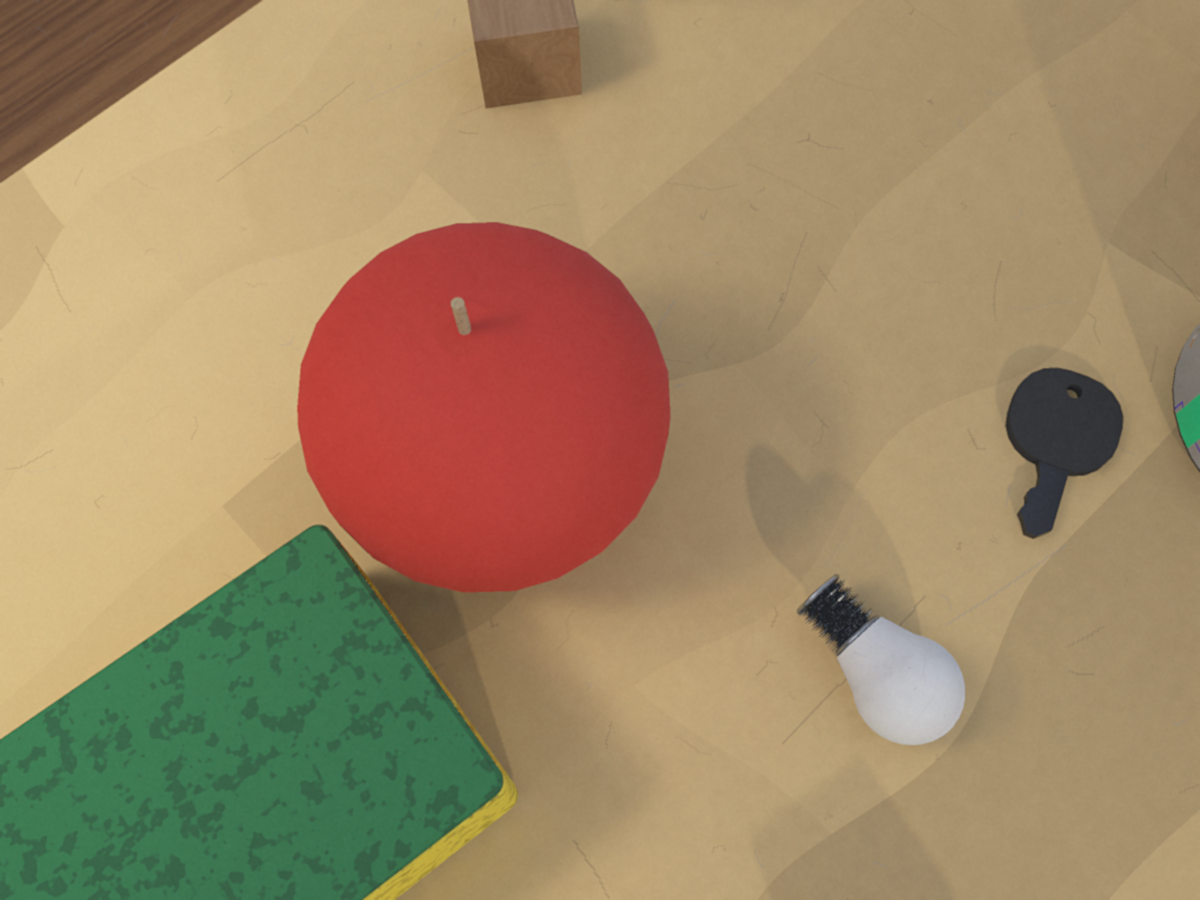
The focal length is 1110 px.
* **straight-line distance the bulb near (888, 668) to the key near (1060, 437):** 8.4 cm
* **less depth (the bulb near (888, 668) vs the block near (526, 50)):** The bulb
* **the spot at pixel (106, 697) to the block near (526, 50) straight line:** 19.8 cm
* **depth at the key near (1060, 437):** 28.3 cm
